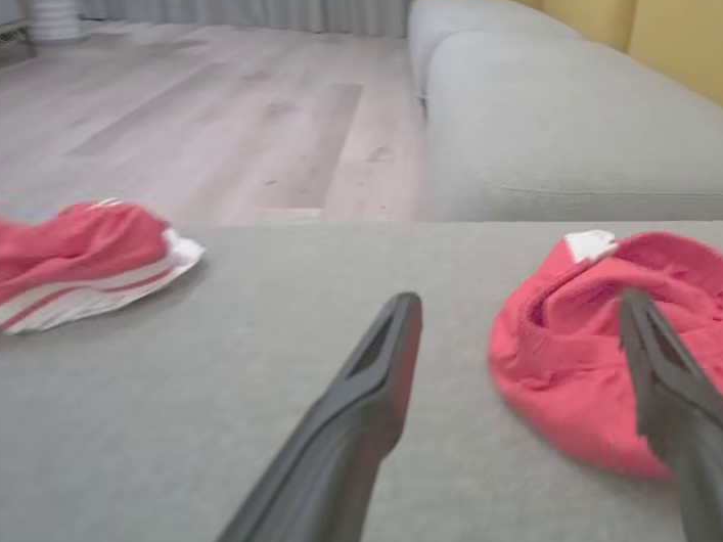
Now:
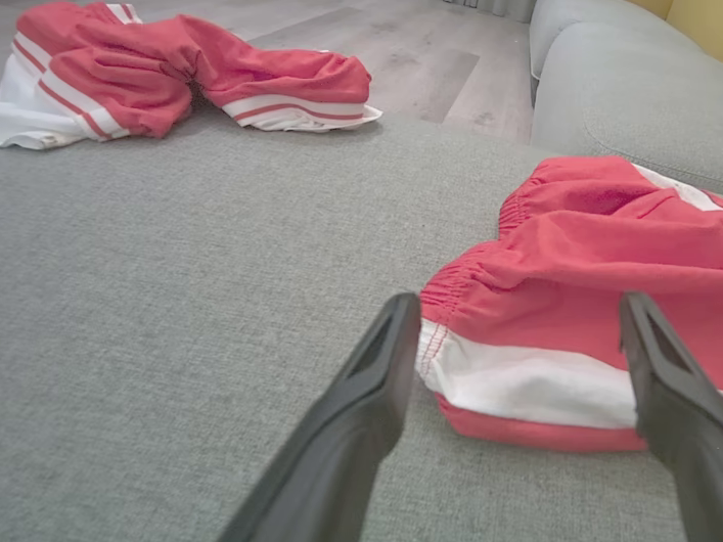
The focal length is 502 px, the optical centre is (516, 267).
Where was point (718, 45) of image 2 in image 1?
[596, 27]
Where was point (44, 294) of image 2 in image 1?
out of view
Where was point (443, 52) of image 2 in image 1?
[323, 90]
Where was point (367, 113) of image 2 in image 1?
[179, 261]
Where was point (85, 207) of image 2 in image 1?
out of view
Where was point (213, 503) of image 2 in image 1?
out of view
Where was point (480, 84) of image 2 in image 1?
[369, 116]
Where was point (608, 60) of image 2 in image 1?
[485, 77]
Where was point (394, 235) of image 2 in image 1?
[210, 466]
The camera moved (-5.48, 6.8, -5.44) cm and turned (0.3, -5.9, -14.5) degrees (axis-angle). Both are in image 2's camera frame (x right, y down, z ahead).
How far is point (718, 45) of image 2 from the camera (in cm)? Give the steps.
Match in image 1: (596, 27)
Lens distortion: small
Without the rotation = (596, 27) rotated by (-0.3, 5.9, 14.5) degrees = (709, 58)
Shift in y = 58 - 45 = 13 px
Pixels from centre = 58 - 267 = -209 px
Depth = (focal length * move down - pixels from centre * move ahead) / shift = (502 * 6.8 - (-209) * (-5.44)) / 13 = (3413.6 - 1136.96) / 13 = 2276.64 / 13 = 175.1 cm
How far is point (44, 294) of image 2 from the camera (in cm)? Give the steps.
Match in image 1: out of view, so can't triangulate
Depth ~ 18.9 cm
